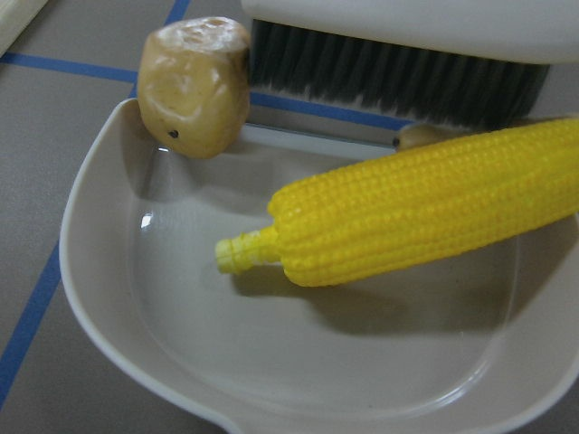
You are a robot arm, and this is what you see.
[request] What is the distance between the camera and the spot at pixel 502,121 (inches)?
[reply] 8.0
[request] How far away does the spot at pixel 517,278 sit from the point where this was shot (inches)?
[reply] 8.3
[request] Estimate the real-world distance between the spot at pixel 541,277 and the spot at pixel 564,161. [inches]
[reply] 2.2
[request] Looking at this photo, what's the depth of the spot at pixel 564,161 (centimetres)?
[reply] 17.0
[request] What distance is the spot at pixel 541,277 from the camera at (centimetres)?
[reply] 19.5
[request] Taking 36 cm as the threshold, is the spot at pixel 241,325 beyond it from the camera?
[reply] no
